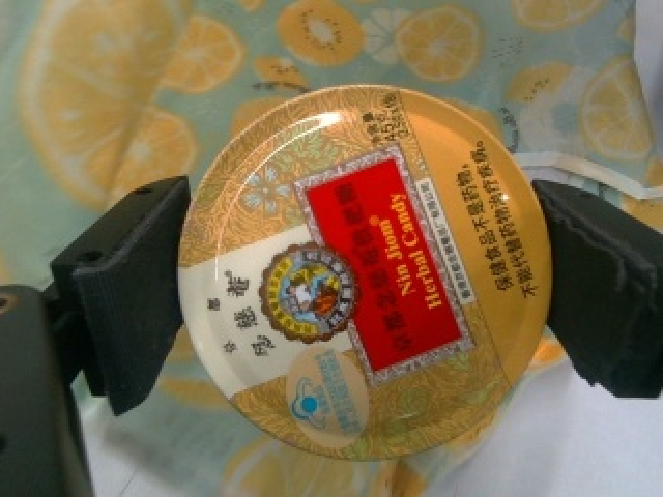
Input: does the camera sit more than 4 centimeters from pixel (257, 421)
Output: yes
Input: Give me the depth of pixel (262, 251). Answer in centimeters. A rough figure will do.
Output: roughly 8 centimeters
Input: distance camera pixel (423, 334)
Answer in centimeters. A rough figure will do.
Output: roughly 8 centimeters
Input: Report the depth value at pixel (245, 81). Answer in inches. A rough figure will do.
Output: roughly 9 inches
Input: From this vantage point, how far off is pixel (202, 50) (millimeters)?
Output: roughly 232 millimeters
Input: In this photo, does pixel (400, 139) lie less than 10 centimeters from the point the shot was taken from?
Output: yes
